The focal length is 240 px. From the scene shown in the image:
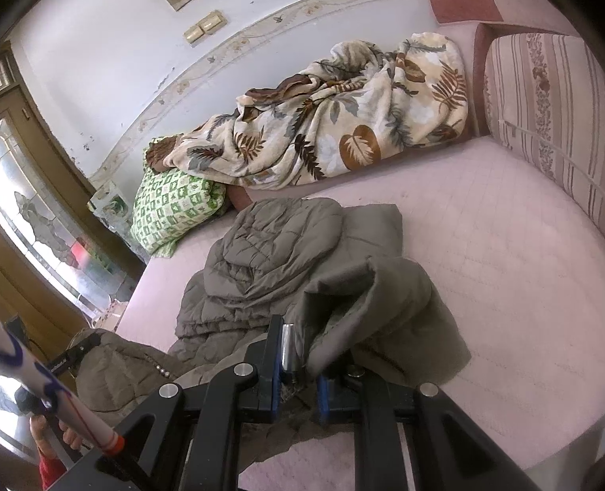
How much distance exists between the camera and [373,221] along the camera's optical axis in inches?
15.12

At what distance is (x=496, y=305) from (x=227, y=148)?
2.531 feet

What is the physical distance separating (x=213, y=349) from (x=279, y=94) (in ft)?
2.380

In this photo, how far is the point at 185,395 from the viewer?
0.062m

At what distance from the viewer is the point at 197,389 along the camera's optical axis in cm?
6.6

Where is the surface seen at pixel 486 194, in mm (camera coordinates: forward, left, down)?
(384, -374, -111)

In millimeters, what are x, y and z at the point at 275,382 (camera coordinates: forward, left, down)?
(73, 9, 47)

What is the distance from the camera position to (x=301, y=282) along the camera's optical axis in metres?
0.358

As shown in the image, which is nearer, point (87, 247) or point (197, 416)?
point (197, 416)

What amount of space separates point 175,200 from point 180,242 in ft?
0.741

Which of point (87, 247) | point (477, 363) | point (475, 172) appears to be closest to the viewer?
point (477, 363)

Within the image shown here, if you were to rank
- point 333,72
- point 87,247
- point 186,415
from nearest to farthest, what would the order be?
1. point 186,415
2. point 333,72
3. point 87,247

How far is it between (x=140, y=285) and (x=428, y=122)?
1.163 m

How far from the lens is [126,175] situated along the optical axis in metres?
1.055

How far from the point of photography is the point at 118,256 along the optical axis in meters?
1.089

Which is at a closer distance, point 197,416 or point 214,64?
point 197,416

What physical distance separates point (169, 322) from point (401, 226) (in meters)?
0.609

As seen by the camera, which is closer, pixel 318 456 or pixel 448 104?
pixel 318 456

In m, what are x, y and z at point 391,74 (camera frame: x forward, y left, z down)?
(0.539, -0.258, -0.498)

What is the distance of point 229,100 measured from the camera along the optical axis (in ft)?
2.674

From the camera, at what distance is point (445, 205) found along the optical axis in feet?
1.376

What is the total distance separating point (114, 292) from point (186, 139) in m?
0.935

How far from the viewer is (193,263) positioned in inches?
28.75
